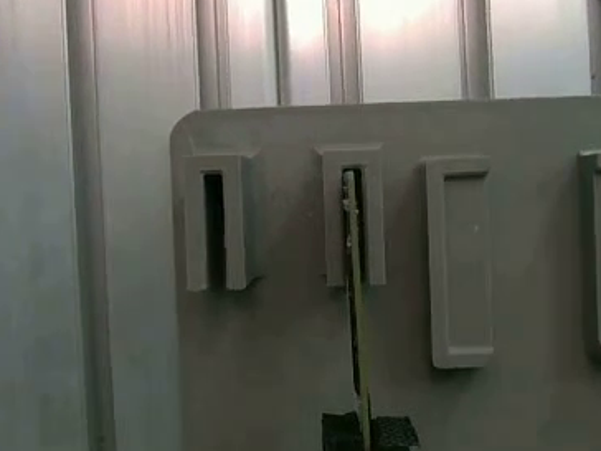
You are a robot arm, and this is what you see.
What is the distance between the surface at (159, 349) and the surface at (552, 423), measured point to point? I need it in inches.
4.7

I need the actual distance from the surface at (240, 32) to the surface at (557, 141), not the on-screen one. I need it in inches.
3.9

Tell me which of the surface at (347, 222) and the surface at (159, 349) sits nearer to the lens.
surface at (347, 222)

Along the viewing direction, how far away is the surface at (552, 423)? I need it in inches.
7.6

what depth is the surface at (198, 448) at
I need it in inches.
7.8

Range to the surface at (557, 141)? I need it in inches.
7.3

